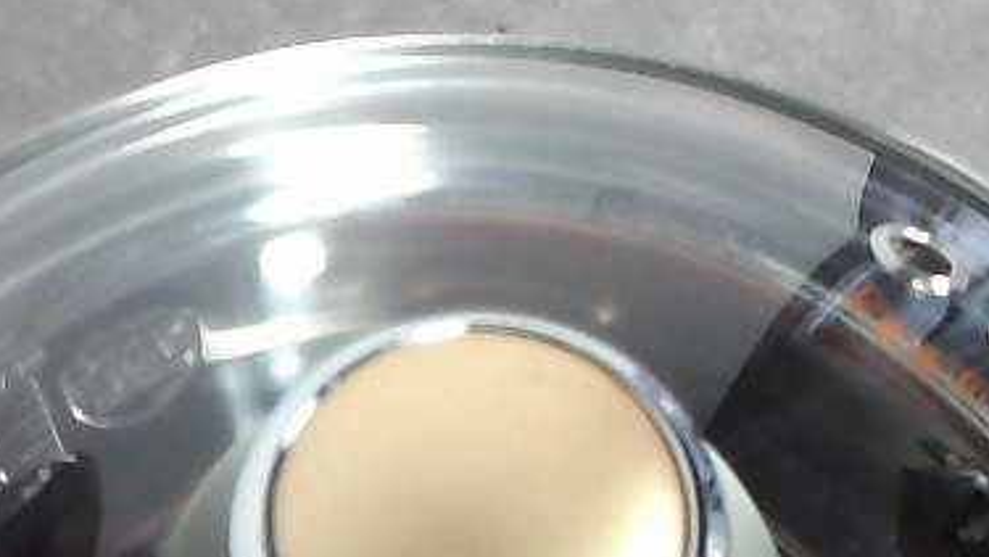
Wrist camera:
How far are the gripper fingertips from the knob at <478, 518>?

Around 22 millimeters

